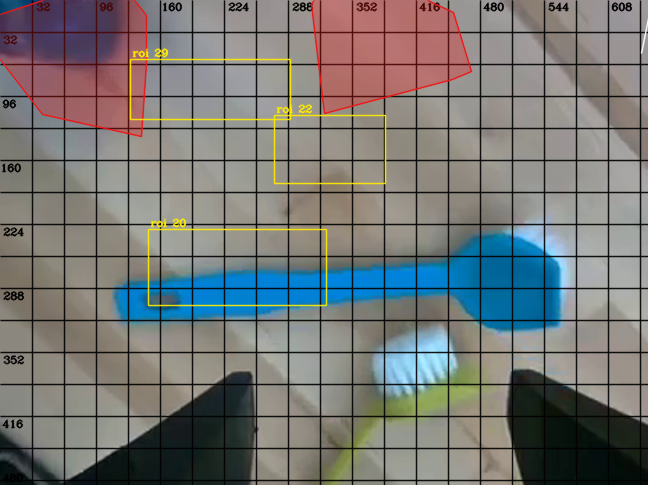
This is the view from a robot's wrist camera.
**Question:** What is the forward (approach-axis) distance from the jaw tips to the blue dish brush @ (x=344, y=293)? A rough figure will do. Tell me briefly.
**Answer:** 6 inches ahead.

